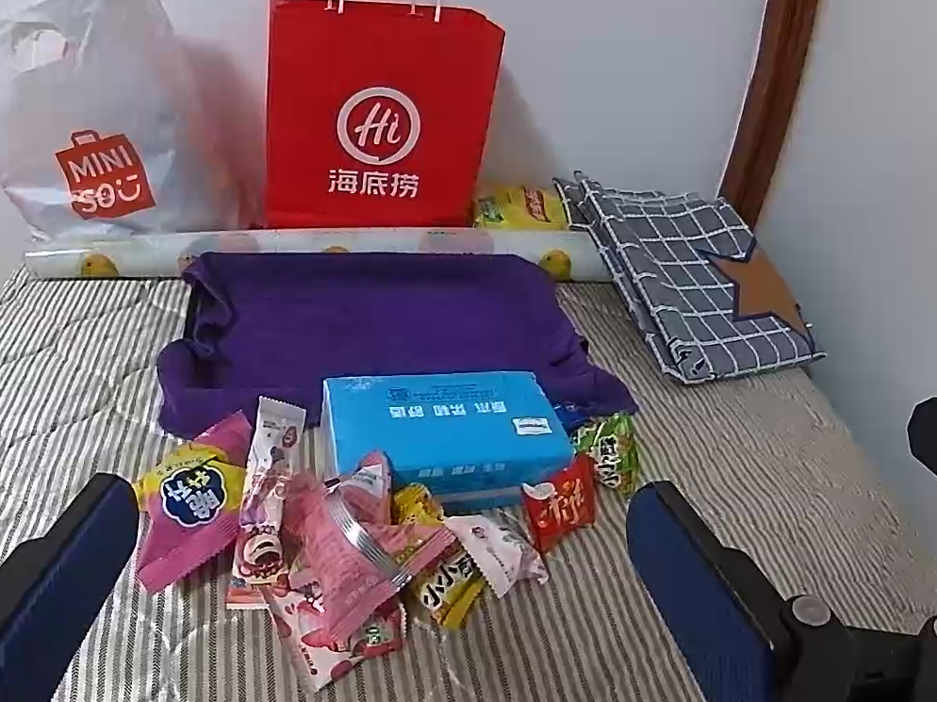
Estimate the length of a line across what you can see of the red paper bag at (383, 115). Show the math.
True span ≈ 22.6 cm
Edge pixels: (266, 112), (489, 118)
Apparent span = √((489 - 266)² + (118 - 112)²) = 223 px
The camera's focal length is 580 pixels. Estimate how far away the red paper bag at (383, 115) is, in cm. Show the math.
Distance from the camera = focal length × true span / apparent span = 580 × 22.6 / 223 = 58.8 cm
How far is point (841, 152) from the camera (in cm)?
56.8
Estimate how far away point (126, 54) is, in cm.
44.2
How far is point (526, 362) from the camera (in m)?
0.506
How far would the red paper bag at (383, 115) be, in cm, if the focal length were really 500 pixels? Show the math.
Distance from the camera = focal length × true span / apparent span = 500 × 22.6 / 223 = 50.7 cm
